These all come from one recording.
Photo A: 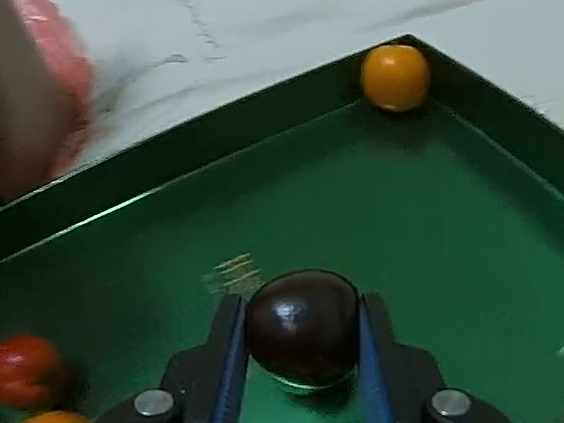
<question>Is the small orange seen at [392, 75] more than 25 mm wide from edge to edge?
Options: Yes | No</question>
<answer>Yes</answer>
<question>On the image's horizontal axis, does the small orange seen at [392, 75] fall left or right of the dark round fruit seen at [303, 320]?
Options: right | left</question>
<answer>right</answer>
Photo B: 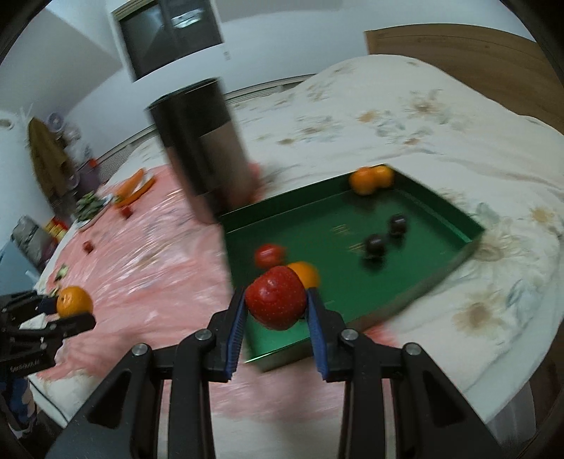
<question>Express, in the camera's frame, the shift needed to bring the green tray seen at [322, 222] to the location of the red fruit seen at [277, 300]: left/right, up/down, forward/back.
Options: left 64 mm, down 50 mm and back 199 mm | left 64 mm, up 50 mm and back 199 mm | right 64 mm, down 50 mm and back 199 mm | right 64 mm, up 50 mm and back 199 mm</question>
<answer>left 64 mm, down 50 mm and back 199 mm</answer>
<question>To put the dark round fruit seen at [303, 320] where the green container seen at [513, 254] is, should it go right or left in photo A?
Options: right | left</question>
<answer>right</answer>
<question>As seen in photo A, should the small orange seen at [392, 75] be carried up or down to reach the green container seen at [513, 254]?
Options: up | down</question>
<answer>down</answer>
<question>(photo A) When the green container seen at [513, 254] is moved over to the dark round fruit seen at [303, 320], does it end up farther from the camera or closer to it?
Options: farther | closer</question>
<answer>closer</answer>
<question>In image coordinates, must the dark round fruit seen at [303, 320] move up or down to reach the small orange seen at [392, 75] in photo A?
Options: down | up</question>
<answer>up</answer>
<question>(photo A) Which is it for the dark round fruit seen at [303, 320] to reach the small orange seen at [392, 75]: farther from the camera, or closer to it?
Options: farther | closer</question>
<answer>farther</answer>
